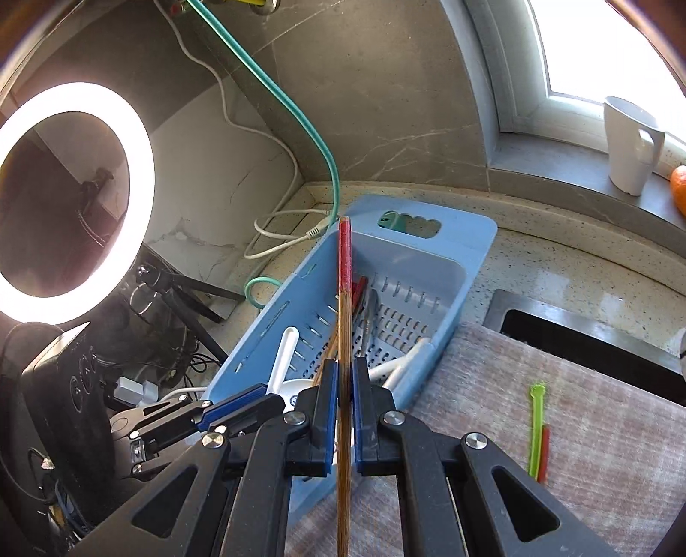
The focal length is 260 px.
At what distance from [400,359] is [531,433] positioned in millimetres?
142

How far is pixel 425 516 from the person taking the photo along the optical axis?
0.040 meters

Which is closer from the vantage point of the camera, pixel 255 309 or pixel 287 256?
pixel 255 309

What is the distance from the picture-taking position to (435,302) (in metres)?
0.276

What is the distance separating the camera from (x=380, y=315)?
1.005 ft

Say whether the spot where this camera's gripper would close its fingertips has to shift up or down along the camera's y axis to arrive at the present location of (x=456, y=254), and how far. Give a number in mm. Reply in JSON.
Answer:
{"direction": "up", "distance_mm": 75}

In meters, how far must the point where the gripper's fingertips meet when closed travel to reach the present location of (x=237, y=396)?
0.088

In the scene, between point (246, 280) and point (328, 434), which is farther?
point (246, 280)

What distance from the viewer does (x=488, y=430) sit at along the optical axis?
0.173m

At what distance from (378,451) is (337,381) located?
0.131 ft

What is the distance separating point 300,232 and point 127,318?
397 mm

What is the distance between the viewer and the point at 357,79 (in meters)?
0.237

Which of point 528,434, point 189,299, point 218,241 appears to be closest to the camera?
point 528,434

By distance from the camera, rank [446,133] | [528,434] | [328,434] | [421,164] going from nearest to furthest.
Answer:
[328,434] → [528,434] → [446,133] → [421,164]

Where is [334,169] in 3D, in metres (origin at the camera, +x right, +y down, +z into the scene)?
(-0.010, -0.126, 0.237)

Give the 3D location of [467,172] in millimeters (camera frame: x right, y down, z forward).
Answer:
(153, -157, 280)

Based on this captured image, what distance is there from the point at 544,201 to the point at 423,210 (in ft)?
0.519

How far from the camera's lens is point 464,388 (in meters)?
0.200

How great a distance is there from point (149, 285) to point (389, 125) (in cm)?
37.0

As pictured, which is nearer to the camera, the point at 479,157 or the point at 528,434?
the point at 528,434

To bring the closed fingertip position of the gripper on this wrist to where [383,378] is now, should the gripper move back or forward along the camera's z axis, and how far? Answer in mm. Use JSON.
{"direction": "forward", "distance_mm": 119}

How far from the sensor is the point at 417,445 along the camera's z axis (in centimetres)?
6.5

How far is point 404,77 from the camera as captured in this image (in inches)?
8.14

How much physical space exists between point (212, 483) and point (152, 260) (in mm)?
353

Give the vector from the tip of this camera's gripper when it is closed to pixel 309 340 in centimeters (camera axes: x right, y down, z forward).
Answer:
(-4.6, 1.6, 19.6)

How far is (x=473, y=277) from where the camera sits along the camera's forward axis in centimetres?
19.7

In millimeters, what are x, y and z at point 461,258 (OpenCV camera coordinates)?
(101, -35, 212)
